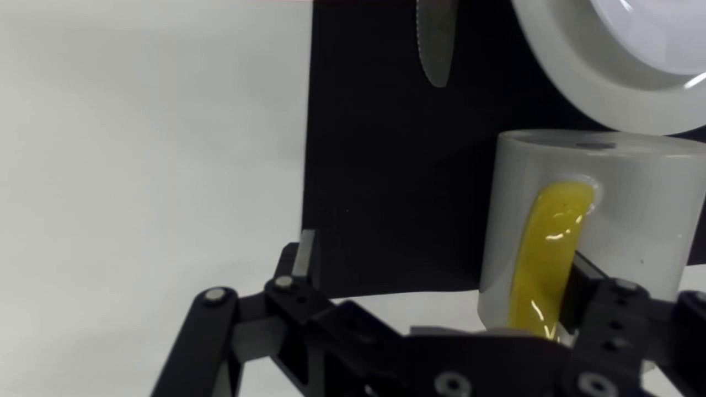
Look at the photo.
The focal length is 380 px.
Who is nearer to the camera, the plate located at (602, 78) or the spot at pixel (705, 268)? Going with the plate located at (602, 78).
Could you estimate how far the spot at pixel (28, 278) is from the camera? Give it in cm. 16.2 centimeters or so.
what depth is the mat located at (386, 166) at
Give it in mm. Around 194 millimeters.
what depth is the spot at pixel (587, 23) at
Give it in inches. Estimated at 6.8 inches.
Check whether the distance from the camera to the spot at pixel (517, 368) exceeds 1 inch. Yep.
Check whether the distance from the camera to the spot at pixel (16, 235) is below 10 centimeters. Nope.
